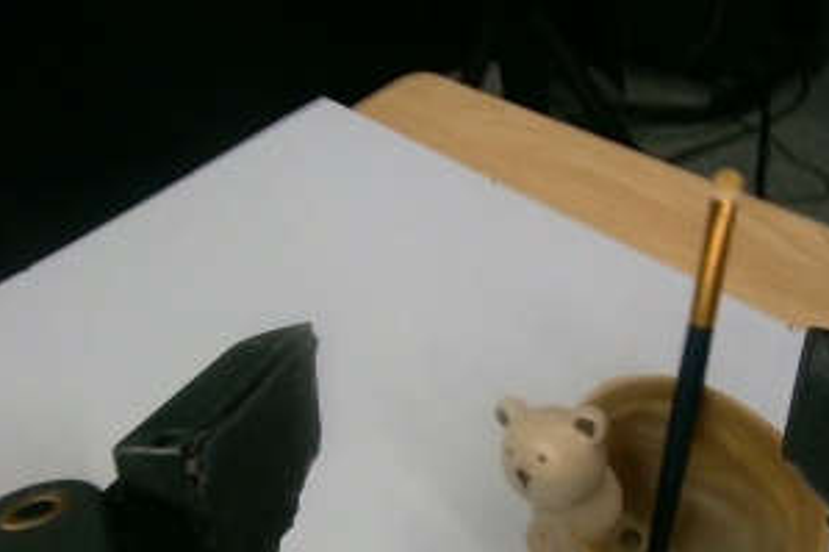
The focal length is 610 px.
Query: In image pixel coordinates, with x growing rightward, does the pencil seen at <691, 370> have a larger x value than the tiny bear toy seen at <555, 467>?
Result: yes
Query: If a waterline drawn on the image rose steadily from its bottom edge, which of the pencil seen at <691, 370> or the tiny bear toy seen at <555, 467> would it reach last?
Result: the pencil
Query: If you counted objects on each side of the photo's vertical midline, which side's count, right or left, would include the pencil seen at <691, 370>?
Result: right
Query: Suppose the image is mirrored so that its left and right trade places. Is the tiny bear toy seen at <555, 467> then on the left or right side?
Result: left
